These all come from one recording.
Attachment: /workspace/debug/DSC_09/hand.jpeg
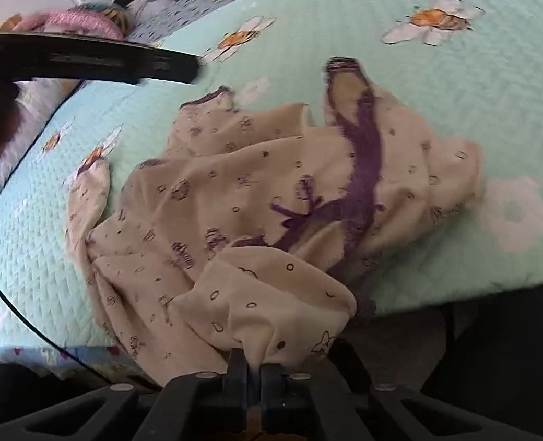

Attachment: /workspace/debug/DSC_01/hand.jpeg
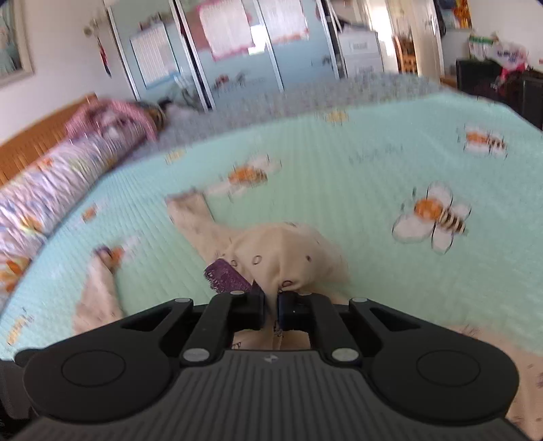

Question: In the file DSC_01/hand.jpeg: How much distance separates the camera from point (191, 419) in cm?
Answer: 3.5 centimetres or so.

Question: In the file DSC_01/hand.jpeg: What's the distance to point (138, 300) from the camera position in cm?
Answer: Around 32.3 centimetres.

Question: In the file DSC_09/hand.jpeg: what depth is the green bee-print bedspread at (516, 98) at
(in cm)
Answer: Its depth is about 24.6 centimetres.

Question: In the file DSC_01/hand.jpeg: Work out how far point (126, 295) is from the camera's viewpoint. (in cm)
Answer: 33.8 centimetres, roughly.

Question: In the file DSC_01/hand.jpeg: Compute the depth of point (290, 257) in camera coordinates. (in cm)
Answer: Looks like 12.4 centimetres.

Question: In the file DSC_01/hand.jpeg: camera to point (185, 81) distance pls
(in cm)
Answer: The camera is 201.5 centimetres from point (185, 81).

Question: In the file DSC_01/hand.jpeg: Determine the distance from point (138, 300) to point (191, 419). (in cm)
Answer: Close to 35.1 centimetres.

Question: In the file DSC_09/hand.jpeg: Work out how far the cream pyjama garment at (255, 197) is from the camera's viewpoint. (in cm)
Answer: Around 21.5 centimetres.

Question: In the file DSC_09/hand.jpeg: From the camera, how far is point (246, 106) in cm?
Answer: Estimated at 43.0 centimetres.

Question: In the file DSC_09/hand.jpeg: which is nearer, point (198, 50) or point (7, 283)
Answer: Point (7, 283).

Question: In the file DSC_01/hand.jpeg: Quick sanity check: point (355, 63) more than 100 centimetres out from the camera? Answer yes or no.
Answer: yes

